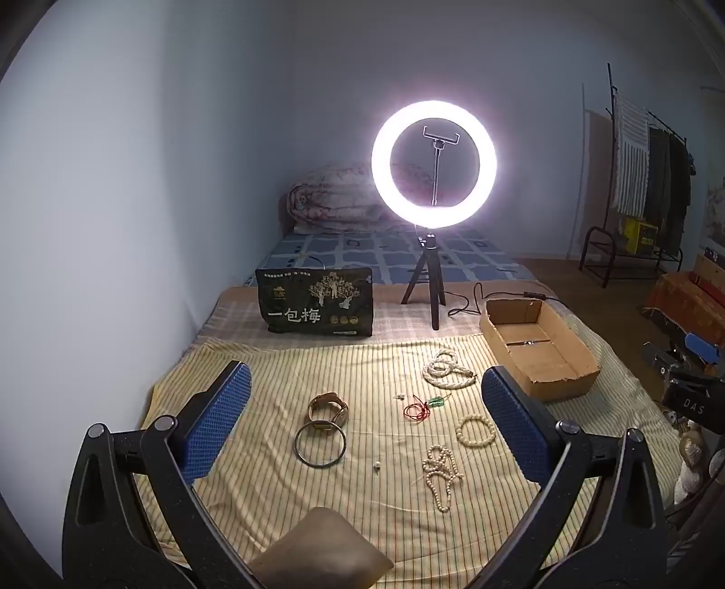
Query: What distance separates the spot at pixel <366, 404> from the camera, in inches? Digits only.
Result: 16.2
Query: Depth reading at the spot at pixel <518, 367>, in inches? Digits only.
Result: 14.8
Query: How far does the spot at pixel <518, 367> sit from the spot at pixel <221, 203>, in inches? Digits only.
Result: 31.4
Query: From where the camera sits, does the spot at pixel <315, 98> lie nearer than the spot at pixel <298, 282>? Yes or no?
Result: No.
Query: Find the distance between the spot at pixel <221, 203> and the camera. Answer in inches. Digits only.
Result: 27.1
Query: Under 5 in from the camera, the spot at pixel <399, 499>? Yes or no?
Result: No.
